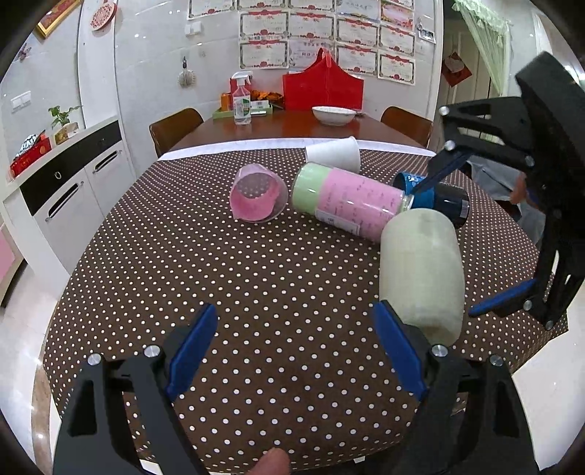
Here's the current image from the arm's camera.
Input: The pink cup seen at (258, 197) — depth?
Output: Looks like 10.8 inches.
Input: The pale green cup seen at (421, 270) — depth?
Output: Looks like 5.5 inches.
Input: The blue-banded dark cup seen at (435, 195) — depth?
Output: Looks like 9.7 inches.
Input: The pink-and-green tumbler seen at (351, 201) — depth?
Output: Looks like 9.0 inches.
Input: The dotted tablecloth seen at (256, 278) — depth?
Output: Looks like 8.6 inches.
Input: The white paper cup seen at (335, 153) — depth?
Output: Looks like 13.8 inches.
